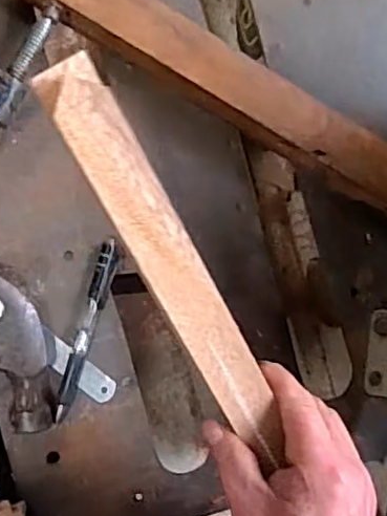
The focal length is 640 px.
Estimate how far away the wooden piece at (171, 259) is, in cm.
32.7
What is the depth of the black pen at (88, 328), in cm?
47.9
